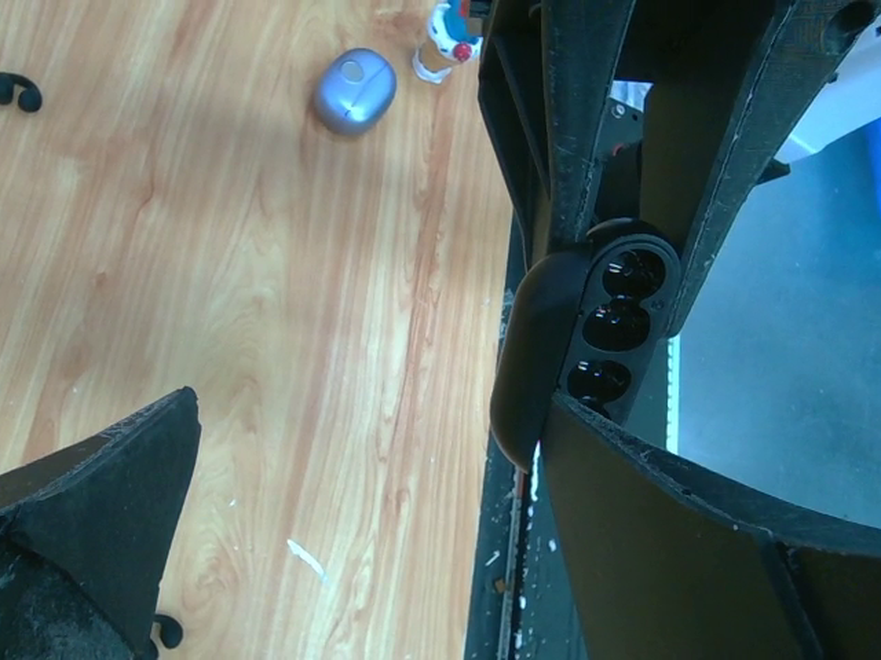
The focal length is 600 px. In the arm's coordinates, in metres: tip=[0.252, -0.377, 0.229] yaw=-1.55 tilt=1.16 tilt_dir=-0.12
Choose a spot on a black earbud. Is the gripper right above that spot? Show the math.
Black earbud: at (3, 81)
Where the gripper would land: (254, 451)
Error right in the image ≈ -0.155 m
Error up in the image ≈ 0.200 m
Image right, in the arm's axes = (cos(yaw), sin(yaw)) = (cos(-1.55), sin(-1.55)) = (0.021, -1.000)
Image up, in the arm's axes = (-sin(yaw), cos(yaw)) = (1.000, 0.021)
Move = error right × image right + error up × image up = -0.155 × (0.021, -1.000) + 0.200 × (1.000, 0.021) = (0.197, 0.159) m
Target = tip + move = (0.252, -0.377) + (0.197, 0.159) = (0.449, -0.218) m
Distance to move = √(0.197² + 0.159²) = 0.253 m
Lined up (within 0.02 m)? 0.253 ≥ 0.02, so no
